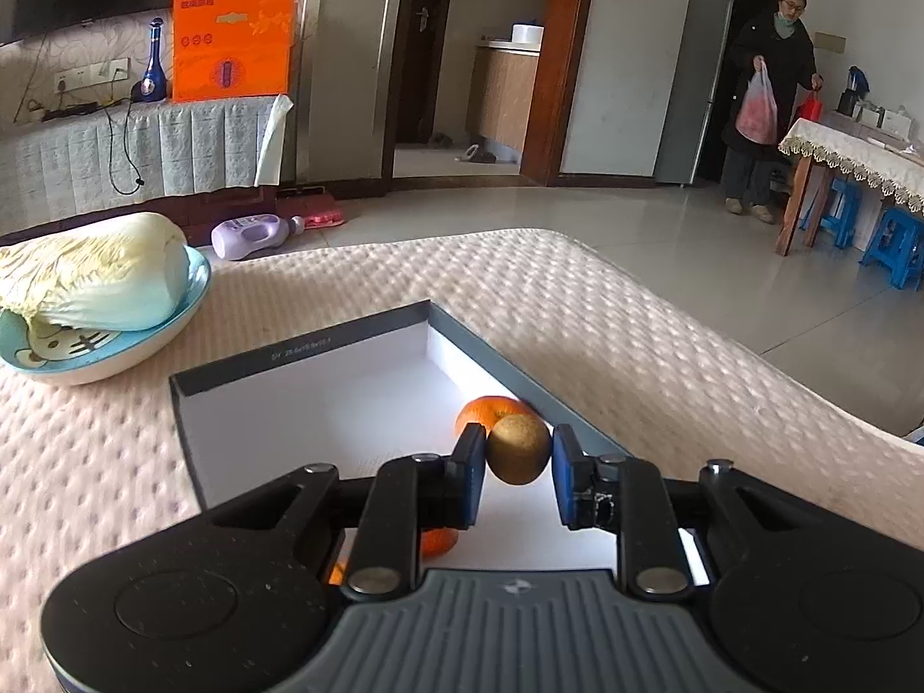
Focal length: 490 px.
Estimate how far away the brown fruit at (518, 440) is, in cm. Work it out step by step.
Real span ≈ 2.1 cm
Opposite edges: (518, 414), (518, 485)
Span in pixels = 485 - 414 = 71 px
Depth = focal length × real span / span in pixels = 490 × 2.1 / 71 = 14.5 cm
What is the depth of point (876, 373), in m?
1.493
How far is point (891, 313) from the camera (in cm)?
205.4
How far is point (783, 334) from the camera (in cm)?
162.1
